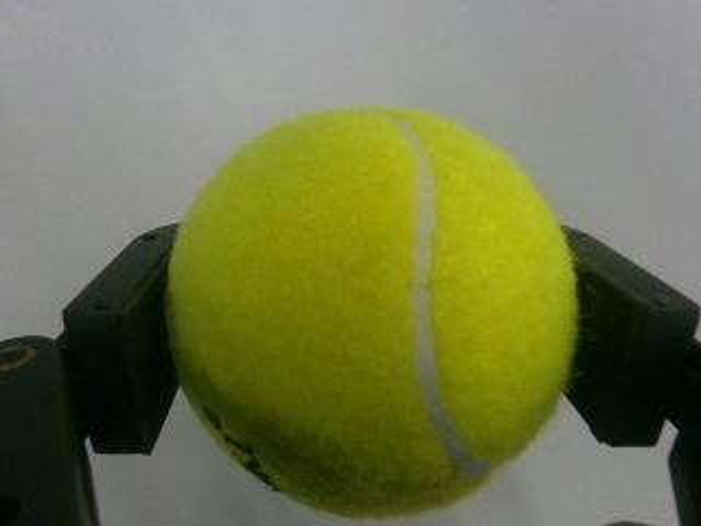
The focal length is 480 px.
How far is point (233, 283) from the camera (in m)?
0.067
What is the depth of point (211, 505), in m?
0.155
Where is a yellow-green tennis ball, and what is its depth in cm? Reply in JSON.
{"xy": [371, 299], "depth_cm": 6.2}
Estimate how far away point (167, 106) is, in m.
0.163
